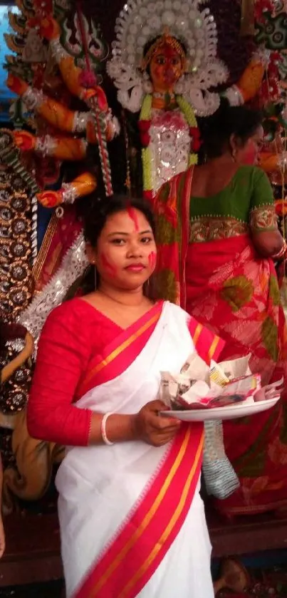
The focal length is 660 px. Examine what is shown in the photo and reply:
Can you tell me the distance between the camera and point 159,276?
2.43 m

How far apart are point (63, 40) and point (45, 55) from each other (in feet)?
0.36

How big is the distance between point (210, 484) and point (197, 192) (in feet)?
3.54

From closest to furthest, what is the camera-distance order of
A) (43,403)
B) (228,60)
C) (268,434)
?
(43,403) < (268,434) < (228,60)

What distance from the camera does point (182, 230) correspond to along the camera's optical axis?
2.51 m

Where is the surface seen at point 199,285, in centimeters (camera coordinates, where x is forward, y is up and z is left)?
(254, 5, -21)

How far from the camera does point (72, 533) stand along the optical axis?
56.2 inches

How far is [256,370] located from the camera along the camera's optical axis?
2.40m

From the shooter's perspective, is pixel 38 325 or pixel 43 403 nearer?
pixel 43 403

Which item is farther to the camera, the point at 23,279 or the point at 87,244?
the point at 23,279

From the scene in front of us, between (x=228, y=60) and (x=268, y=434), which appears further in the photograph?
(x=228, y=60)

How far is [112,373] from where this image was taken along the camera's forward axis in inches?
56.5

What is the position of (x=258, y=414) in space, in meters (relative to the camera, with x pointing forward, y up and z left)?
(2.43, -0.42, -0.42)

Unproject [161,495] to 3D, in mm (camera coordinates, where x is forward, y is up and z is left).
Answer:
(1422, -422, -38)

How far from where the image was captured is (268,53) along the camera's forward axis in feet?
9.34

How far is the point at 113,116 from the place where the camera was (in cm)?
274

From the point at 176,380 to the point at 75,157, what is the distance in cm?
160

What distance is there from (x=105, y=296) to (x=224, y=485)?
0.95 m

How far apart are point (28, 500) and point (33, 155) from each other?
1.40 metres

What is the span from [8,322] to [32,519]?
30.5 inches

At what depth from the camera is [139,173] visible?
9.29ft

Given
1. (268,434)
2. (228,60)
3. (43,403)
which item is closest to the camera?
(43,403)

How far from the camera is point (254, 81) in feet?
9.18
